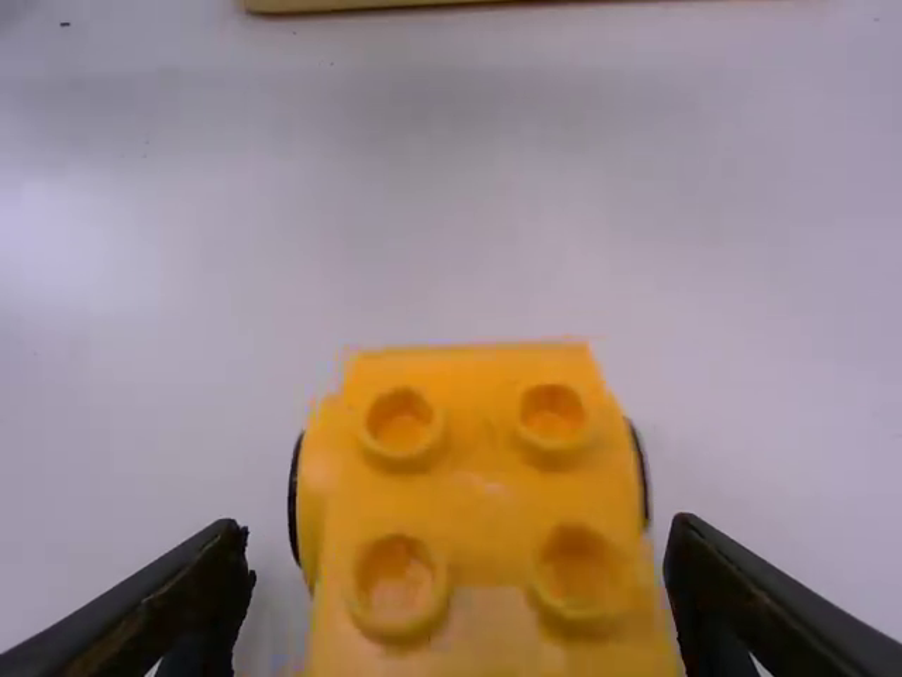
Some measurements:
Operator: Q: fingertip offset to the studded yellow block at column 474, row 546 in gripper frame? No need to be exact.
Robot: It's 0 centimetres right, 2 centimetres up and 2 centimetres back.
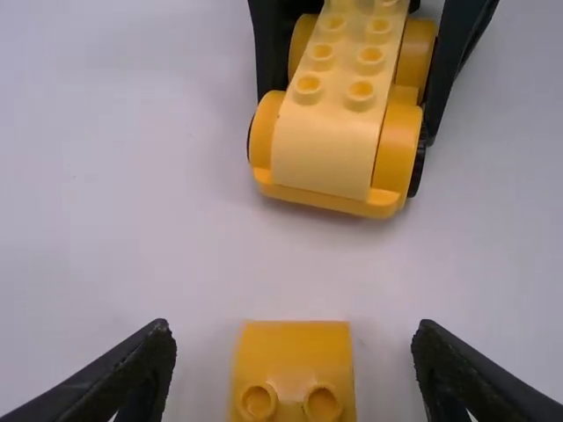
Operator: Q: fingertip offset to the pale yellow studded block at column 327, row 131 in gripper frame? No need to be exact.
Robot: It's 1 centimetre right, 5 centimetres up and 4 centimetres forward.
